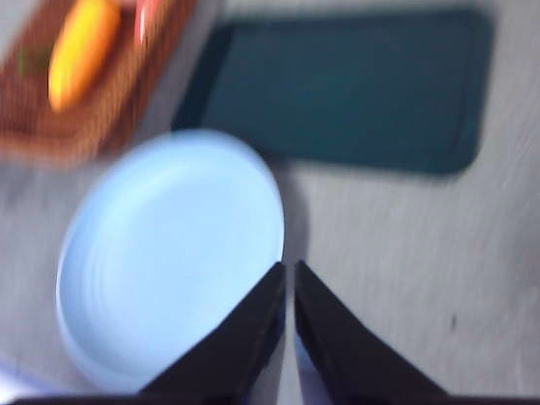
left or right of the jaws: the plate at (173, 248) -> left
What advance is still needed to bring the fingertips level with the plate at (173, 248)? Roughly is fine. -> Around 21 cm forward.
